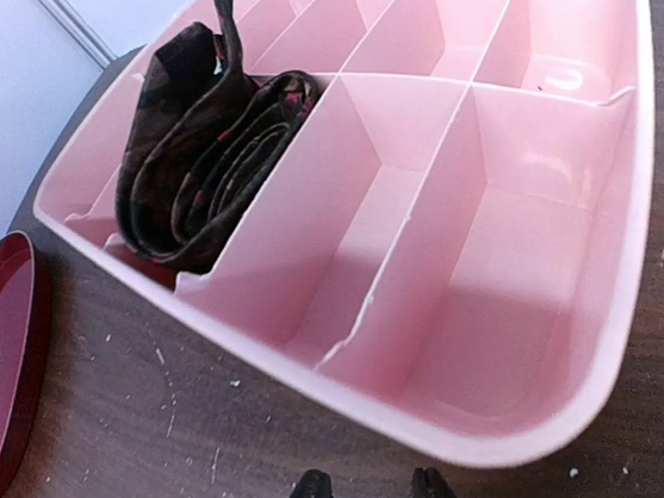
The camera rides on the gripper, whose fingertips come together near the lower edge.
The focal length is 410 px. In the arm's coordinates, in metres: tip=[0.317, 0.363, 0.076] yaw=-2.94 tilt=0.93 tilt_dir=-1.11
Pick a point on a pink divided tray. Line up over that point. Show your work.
Pink divided tray: pixel (432, 267)
Where the gripper would land: (423, 477)
Offset right in the image ≈ 0.014 m
Offset up in the image ≈ 0.077 m
Image right, in the arm's axes = (cos(yaw), sin(yaw)) = (cos(-2.94), sin(-2.94)) = (-0.980, -0.200)
Image up, in the arm's axes = (-sin(yaw), cos(yaw)) = (0.200, -0.980)
Move = offset right * image right + offset up * image up = 0.014 * (-0.980, -0.200) + 0.077 * (0.200, -0.980) = (0.002, -0.078) m
Target = tip + move = (0.317, 0.363) + (0.002, -0.078) = (0.319, 0.285) m
Distance to move = sqrt(0.002^2 + (-0.078)^2) = 0.078 m
Lined up already (within 0.02 m)? 0.078 >= 0.02, so no
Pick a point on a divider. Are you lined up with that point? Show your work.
Divider: pixel (434, 31)
Where the gripper would land: (423, 477)
Offset right in the image ≈ 0.036 m
Offset up in the image ≈ 0.239 m
Image right, in the arm's axes = (cos(yaw), sin(yaw)) = (cos(-2.94), sin(-2.94)) = (-0.980, -0.200)
Image up, in the arm's axes = (-sin(yaw), cos(yaw)) = (0.200, -0.980)
Move = offset right * image right + offset up * image up = 0.036 * (-0.980, -0.200) + 0.239 * (0.200, -0.980) = (0.013, -0.241) m
Target = tip + move = (0.317, 0.363) + (0.013, -0.241) = (0.330, 0.122) m
Distance to move = sqrt(0.013^2 + (-0.241)^2) = 0.241 m
Lined up (within 0.02 m)? 0.241 >= 0.02, so no
